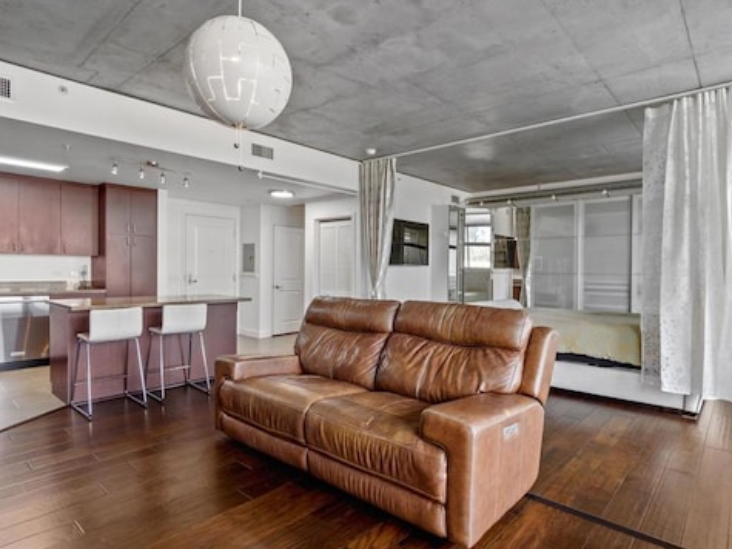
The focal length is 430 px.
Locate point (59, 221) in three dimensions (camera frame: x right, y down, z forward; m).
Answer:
(-3.93, -0.70, 5.88)

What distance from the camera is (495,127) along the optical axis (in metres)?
4.41

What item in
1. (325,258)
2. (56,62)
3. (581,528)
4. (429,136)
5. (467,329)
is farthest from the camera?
(325,258)

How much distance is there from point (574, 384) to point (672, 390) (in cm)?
92

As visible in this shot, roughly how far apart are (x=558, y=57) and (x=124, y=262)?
5.80 metres

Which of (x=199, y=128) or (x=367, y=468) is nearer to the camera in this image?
(x=367, y=468)

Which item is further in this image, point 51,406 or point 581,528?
point 51,406

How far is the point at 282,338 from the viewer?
24.7 ft

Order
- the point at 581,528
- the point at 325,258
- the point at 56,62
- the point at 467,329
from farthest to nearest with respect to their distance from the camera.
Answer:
the point at 325,258 > the point at 56,62 > the point at 467,329 > the point at 581,528

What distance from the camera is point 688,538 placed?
6.20 feet

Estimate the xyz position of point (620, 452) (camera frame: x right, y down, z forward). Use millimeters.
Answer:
(1686, 1173, 2788)

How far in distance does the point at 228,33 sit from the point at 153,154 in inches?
115

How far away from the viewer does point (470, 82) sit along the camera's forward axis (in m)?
3.38

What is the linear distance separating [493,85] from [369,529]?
10.5 ft

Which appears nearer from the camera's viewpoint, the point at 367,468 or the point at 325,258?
the point at 367,468

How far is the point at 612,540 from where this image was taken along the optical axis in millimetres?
1901

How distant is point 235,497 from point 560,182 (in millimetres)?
6396

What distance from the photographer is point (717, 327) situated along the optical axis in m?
3.05

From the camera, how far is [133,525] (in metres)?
2.12

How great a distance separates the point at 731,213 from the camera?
2.97 m

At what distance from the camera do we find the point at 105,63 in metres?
3.24

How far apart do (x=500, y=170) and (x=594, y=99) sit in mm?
2587

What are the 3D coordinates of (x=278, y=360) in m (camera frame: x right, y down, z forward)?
(-0.63, 0.62, 3.24)
